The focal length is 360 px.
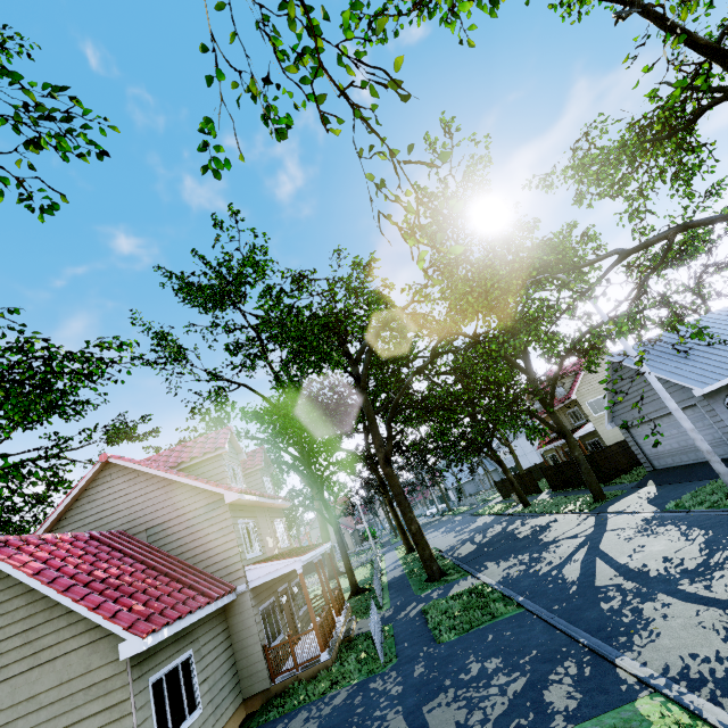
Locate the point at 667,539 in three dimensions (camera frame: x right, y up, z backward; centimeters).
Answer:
(928, -538, -1115)

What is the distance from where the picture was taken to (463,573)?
17625mm

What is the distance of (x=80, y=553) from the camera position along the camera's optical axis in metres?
9.86

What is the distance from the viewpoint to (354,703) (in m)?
8.92

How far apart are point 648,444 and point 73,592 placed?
80.2ft

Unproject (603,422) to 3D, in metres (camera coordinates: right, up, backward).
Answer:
(20.40, -4.99, -31.02)

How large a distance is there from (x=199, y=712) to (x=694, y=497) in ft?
58.1

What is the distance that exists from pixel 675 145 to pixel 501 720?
14.1m

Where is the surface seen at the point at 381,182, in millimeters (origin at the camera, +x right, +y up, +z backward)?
(227, 2334, -4684)

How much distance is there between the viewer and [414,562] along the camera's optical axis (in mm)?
26375

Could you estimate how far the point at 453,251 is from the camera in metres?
3.79

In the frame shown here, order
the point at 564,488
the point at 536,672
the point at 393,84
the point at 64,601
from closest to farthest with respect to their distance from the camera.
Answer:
1. the point at 393,84
2. the point at 536,672
3. the point at 64,601
4. the point at 564,488

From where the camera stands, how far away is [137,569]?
10570 mm

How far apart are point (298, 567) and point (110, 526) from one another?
712 cm

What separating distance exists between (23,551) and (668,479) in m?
24.5

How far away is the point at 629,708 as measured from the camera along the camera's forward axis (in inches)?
216

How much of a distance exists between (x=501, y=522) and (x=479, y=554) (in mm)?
8906

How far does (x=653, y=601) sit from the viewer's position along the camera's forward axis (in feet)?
26.6

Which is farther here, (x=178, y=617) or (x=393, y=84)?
(x=178, y=617)

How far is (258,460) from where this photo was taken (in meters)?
19.4

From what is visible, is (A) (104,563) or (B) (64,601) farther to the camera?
(A) (104,563)

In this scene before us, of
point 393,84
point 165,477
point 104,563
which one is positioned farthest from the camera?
point 165,477

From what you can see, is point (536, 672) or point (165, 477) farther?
point (165, 477)
